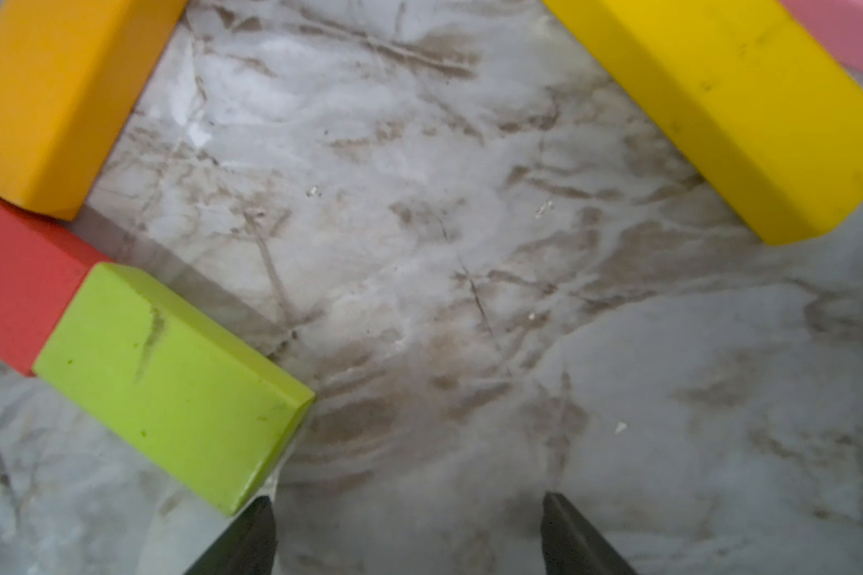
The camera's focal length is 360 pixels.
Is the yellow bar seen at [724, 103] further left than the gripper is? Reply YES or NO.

NO

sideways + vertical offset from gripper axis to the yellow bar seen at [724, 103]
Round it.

7 centimeters to the right, 9 centimeters up

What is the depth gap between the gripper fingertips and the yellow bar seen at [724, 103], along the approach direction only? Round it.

About 3 centimeters

